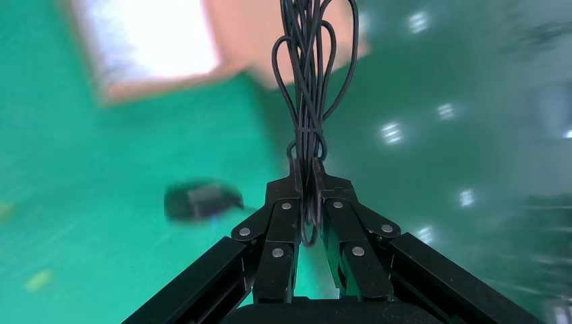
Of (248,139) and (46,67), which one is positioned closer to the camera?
(46,67)

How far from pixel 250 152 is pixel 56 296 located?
0.934 ft

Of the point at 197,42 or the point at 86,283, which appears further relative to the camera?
the point at 197,42

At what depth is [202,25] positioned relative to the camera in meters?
0.42

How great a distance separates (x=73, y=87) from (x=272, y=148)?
0.878ft

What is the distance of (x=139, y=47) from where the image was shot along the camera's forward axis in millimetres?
371

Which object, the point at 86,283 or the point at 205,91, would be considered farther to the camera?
the point at 205,91

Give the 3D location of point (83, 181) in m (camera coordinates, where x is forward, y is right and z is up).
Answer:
(0.331, -0.232, -0.018)

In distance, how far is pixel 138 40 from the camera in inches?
14.61

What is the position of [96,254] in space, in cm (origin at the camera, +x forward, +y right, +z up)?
(33.1, -21.7, -10.2)

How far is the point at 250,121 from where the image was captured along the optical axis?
0.46 metres

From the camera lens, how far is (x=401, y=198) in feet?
2.14

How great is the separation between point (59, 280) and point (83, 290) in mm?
26

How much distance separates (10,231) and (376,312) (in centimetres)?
37.7

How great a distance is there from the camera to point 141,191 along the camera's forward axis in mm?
362

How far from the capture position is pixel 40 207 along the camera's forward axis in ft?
1.01

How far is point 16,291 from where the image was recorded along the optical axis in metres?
0.29

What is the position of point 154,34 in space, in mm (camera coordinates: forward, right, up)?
(382, -174, 171)

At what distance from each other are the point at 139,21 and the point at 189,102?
116 mm

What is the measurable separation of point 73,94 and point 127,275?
0.718 ft

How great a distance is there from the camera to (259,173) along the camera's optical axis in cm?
45.6
